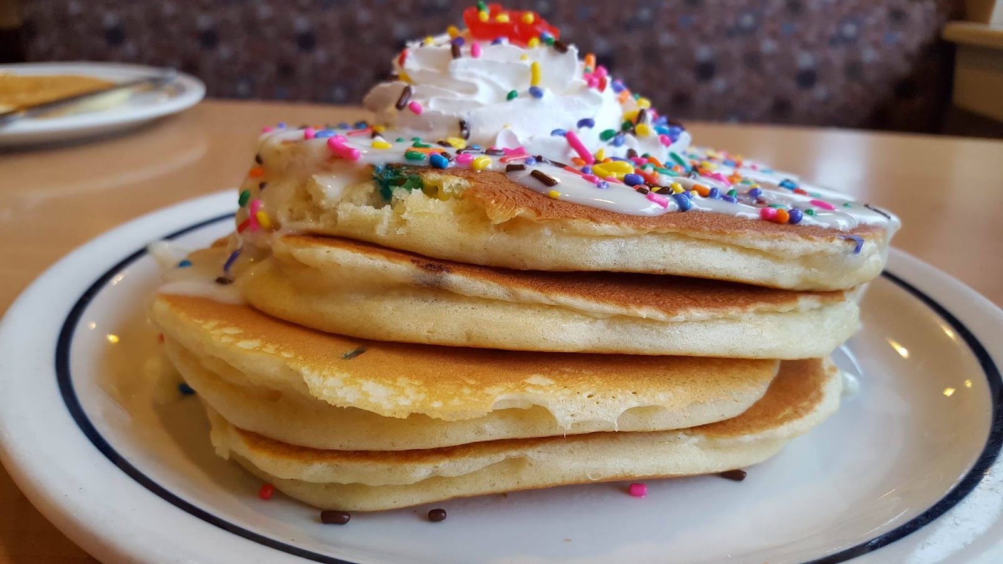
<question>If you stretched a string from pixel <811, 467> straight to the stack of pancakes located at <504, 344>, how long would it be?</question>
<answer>Estimated: 2.9 in.</answer>
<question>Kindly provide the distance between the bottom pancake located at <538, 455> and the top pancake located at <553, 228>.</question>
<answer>About 1.7 in, straight-line.</answer>
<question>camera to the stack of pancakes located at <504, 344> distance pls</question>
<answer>7.1 in or so.</answer>
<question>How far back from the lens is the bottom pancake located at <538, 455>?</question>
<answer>7.1 in.</answer>
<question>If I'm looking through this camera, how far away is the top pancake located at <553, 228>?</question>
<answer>7.1 in, roughly.</answer>
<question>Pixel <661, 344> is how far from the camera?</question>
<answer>The camera is 7.2 in from pixel <661, 344>.</answer>
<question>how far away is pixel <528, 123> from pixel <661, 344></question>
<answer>Roughly 3.0 in in a straight line.</answer>
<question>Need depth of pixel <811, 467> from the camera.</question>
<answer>Its depth is about 7.8 in.</answer>
